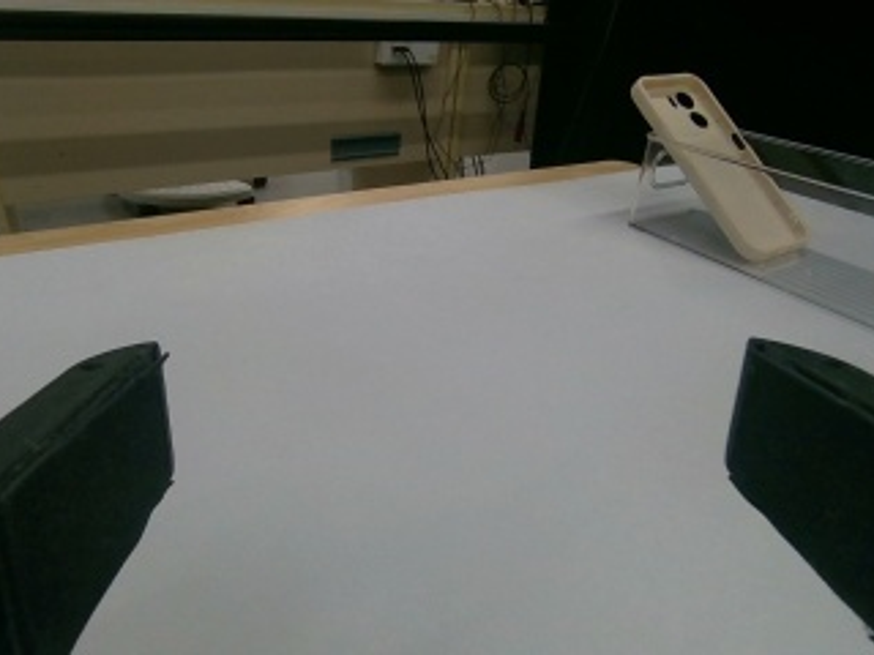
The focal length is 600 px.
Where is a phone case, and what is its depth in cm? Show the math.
Position in the image: (760, 225)
Edges: (660, 77), (780, 252)
Size in pixels = √((780 − 660)² + (252 − 77)²) = 212 px
Physical size ≈ 16.9 cm
Depth = focal length × physical size / size in pixels = 600 × 16.9 / 212 = 47.8 cm
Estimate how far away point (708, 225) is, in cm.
47.6
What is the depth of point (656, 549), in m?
0.202
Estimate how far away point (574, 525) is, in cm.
20.9
